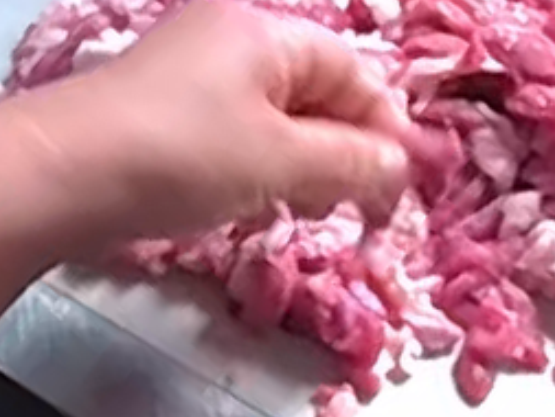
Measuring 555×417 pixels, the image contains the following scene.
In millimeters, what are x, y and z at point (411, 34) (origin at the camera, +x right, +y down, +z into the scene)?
(52, -68, 513)

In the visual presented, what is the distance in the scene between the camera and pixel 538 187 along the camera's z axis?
475 millimetres

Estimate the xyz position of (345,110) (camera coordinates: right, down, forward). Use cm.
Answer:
(2.1, -3.1, 41.0)

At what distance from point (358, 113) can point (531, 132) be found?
9.4 cm

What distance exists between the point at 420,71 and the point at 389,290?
0.090m

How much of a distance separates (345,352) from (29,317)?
0.112 metres

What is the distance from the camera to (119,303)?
0.469 m

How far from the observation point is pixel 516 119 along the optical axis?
0.479m

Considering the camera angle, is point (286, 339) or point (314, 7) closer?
point (286, 339)

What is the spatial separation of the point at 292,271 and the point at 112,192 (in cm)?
12.2

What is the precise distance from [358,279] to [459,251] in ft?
0.131

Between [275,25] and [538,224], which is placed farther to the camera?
[538,224]

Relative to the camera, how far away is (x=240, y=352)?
0.458 metres

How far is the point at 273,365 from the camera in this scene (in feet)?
1.491

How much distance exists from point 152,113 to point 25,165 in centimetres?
3.7

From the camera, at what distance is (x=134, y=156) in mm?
344

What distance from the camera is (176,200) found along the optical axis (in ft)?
1.171

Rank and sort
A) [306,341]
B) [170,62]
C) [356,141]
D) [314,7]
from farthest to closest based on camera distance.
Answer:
[314,7] > [306,341] > [356,141] > [170,62]

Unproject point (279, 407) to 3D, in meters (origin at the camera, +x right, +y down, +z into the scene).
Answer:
(0.001, 0.067, 0.448)

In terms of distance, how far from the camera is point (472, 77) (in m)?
0.486

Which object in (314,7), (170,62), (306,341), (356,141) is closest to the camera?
(170,62)

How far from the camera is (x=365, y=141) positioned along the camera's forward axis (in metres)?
0.392
